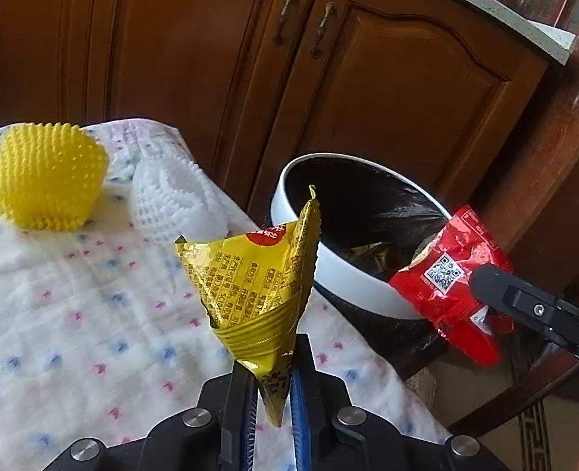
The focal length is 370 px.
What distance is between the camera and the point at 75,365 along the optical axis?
195 mm

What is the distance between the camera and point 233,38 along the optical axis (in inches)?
24.26

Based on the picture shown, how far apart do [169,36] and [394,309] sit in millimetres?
660

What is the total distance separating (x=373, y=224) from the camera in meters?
0.43

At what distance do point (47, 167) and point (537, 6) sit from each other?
1.18 m

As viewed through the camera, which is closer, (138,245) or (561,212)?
(138,245)

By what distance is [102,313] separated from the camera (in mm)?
228

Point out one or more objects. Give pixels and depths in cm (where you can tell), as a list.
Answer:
- spiky yellow foam net (47, 176)
- yellow wrapper (259, 286): 9.7 cm

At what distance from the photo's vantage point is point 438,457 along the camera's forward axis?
0.07 meters

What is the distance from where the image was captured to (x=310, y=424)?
2.95 inches

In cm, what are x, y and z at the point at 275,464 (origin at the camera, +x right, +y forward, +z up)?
(-0.7, 19.0, -13.6)

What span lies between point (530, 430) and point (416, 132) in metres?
0.99

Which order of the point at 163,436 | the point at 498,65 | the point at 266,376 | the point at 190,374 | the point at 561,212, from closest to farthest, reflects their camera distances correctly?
1. the point at 163,436
2. the point at 266,376
3. the point at 190,374
4. the point at 498,65
5. the point at 561,212

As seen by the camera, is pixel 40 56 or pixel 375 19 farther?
pixel 40 56

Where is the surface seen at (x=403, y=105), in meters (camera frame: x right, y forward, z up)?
(0.213, 0.634, 0.241)

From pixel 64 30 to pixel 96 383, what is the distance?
2.716 feet

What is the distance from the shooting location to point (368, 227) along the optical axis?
1.406 feet

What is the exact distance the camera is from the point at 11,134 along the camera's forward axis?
22.8 centimetres
